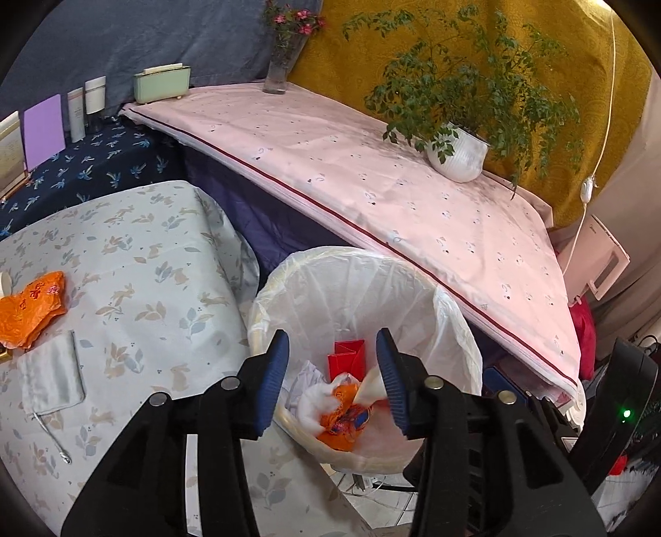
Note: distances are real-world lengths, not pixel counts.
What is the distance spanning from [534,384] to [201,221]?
0.592 meters

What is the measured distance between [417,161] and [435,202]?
0.707 feet

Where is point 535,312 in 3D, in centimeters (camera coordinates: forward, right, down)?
(30.6, 32.6, 7.0)

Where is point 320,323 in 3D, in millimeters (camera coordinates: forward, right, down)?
(380, -16, 83)

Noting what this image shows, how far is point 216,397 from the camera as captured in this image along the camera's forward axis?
0.068 metres

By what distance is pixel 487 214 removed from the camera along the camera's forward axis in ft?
1.621

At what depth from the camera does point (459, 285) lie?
0.958ft

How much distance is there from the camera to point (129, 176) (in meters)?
0.487

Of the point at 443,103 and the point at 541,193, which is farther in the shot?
the point at 541,193

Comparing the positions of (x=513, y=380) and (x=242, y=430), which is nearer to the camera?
(x=242, y=430)

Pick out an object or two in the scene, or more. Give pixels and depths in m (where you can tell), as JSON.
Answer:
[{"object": "rabbit-print table", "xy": [157, 264], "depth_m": 0.232}, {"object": "white liner", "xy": [343, 285], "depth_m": 0.341}, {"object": "purple card", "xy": [43, 128]}, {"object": "pink-covered table", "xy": [372, 173], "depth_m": 0.445}, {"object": "potted plant", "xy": [458, 153], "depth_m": 0.512}, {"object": "grey pouch", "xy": [51, 376]}]

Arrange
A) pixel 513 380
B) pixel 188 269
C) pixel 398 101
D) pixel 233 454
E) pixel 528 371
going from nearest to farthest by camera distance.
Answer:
pixel 233 454, pixel 188 269, pixel 528 371, pixel 513 380, pixel 398 101

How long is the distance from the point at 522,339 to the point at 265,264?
63.6 centimetres

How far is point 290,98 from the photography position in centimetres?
78.2

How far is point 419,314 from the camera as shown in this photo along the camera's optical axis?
0.321 meters

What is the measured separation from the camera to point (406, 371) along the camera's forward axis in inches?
3.39

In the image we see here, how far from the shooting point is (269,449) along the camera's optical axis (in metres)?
0.149

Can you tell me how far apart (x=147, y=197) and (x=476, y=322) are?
0.500 meters
